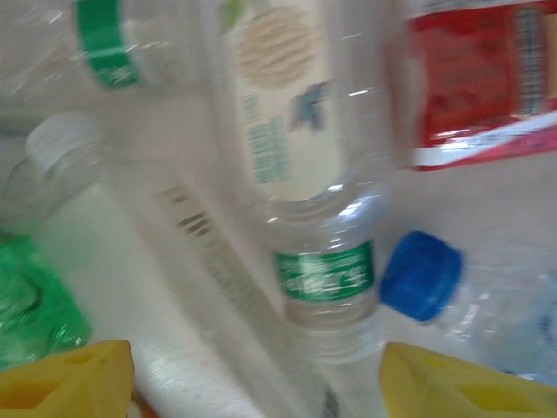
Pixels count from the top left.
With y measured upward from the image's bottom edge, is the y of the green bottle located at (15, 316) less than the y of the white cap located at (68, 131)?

yes

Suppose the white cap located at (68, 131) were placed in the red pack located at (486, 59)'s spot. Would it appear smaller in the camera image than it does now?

no

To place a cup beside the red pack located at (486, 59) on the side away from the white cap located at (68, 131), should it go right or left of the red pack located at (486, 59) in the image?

right

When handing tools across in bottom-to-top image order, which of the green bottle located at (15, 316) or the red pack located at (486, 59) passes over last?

the red pack

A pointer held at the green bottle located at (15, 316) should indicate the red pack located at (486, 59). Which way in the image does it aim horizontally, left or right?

right

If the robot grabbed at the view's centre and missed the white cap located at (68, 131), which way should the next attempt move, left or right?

left

